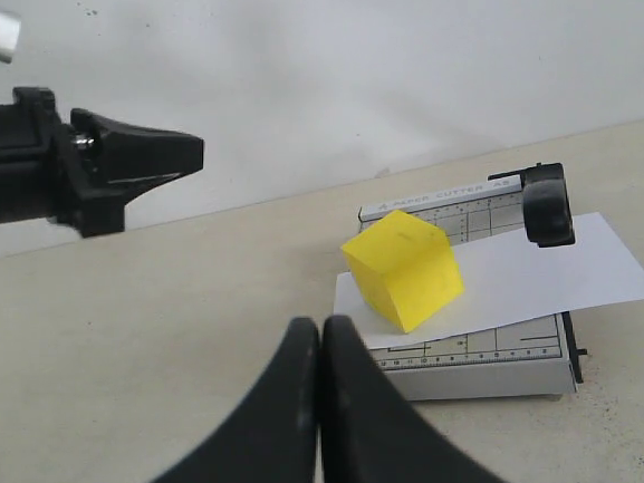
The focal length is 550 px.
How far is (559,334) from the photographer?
36.5cm

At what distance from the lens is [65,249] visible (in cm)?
97.7

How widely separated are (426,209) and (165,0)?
0.401 m

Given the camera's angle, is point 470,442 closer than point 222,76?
Yes

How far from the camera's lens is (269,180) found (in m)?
0.781

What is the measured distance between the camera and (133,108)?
2.494 feet

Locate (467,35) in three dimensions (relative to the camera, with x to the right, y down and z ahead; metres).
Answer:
(0.157, -0.224, 0.588)

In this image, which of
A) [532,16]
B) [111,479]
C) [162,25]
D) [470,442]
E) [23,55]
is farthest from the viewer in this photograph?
[23,55]

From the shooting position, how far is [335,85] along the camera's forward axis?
66.3 cm

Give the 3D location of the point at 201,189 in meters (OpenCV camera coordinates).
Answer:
(-0.181, -0.079, 0.824)

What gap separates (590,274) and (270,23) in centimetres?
44.4

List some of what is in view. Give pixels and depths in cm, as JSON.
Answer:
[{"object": "grey gridded trimmer", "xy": [469, 367], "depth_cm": 37.5}, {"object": "yellow cube", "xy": [403, 268], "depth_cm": 39.4}, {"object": "paper", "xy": [537, 270], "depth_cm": 41.9}]

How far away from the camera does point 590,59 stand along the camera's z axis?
0.574m

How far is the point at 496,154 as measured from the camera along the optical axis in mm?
659

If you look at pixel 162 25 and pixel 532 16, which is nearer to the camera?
pixel 532 16

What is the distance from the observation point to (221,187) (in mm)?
812

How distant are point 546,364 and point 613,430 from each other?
5.1 cm

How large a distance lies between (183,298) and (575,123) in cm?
50.1
